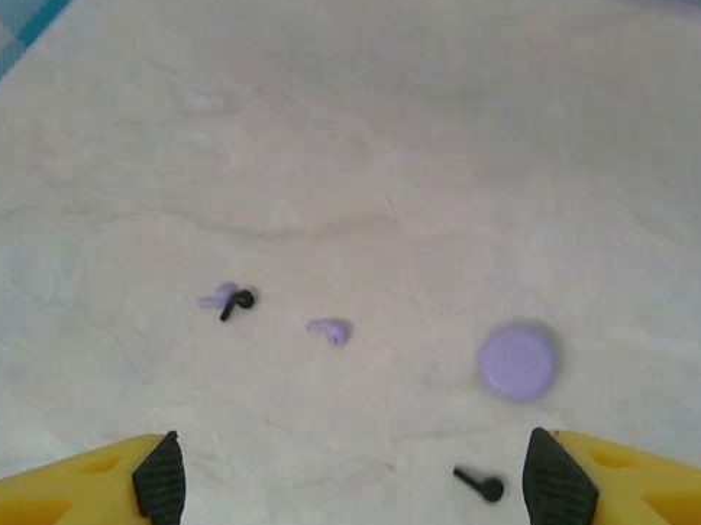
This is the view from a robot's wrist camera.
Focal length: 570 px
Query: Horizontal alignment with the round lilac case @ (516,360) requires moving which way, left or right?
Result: right
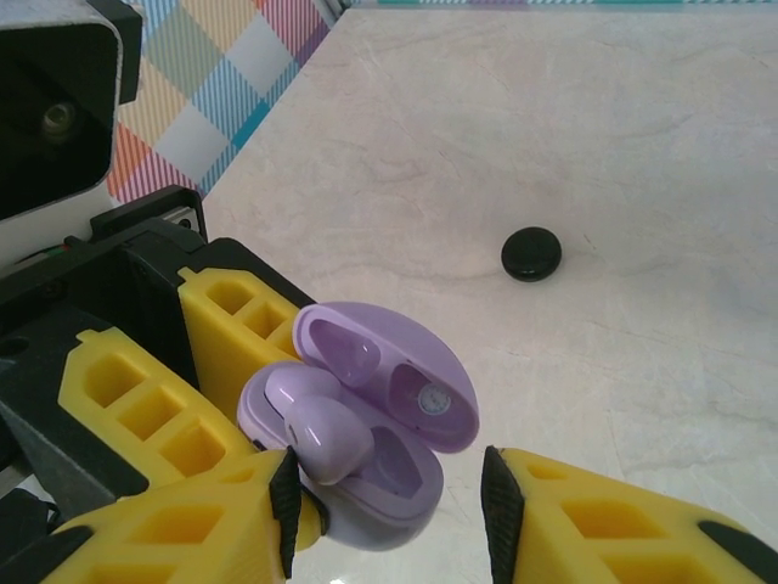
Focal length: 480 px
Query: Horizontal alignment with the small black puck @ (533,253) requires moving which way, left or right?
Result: right
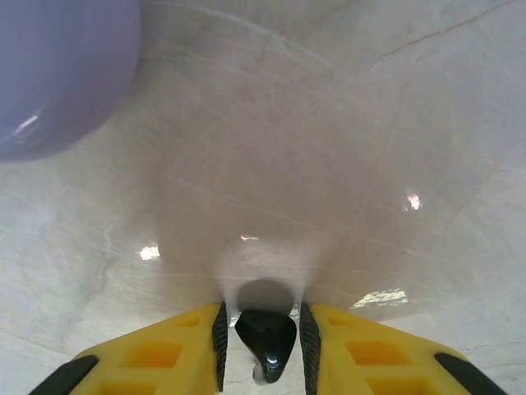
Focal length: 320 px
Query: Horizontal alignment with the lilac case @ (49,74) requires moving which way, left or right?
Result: left
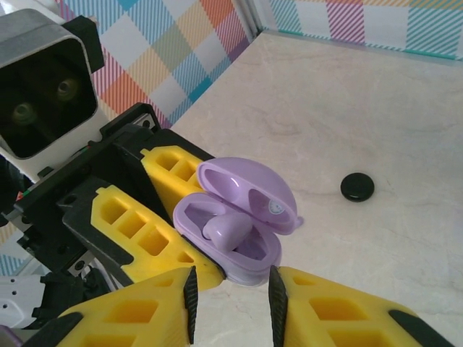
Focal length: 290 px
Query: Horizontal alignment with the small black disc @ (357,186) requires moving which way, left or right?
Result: right
